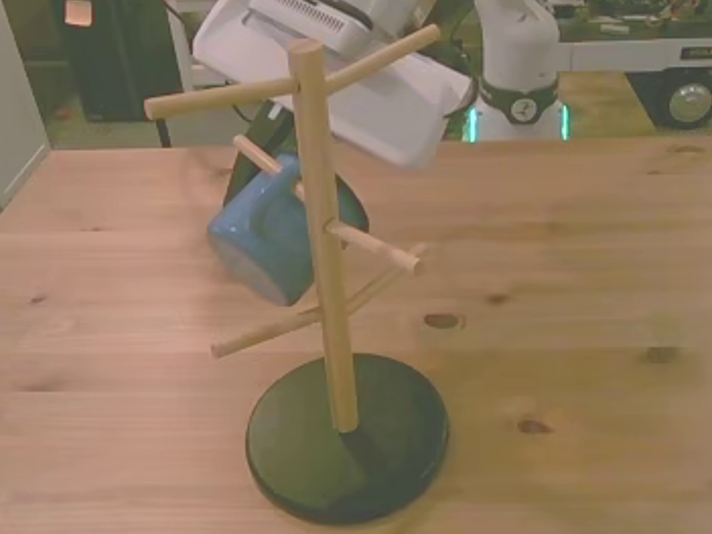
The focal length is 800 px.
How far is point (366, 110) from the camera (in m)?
0.552
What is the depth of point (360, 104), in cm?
55.4
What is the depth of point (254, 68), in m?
0.579
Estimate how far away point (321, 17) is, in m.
0.562
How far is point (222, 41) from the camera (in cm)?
59.0
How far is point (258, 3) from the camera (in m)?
0.591
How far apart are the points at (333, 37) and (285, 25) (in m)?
0.041
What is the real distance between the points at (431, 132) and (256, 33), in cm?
15.3
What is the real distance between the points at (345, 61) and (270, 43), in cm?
5.9
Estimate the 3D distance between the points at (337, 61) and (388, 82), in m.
0.042
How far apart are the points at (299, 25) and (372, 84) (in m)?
0.076
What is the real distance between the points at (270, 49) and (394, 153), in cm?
12.5
